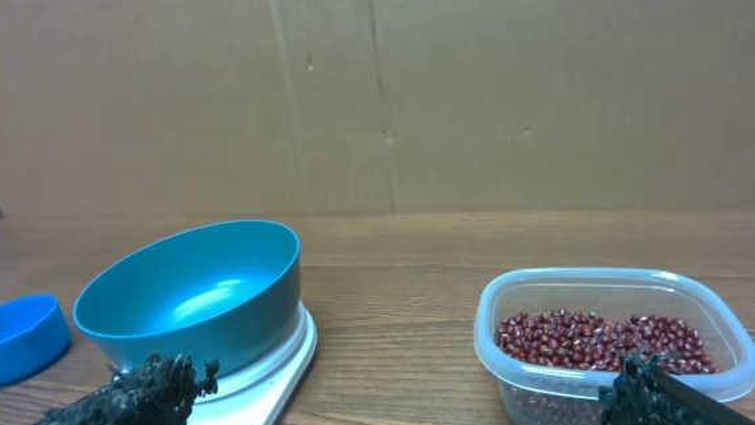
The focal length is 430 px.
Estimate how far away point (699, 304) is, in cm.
29.0
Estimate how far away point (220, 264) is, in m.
0.419
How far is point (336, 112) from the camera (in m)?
0.615
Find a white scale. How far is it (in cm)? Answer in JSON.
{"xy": [233, 417], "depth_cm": 30.3}
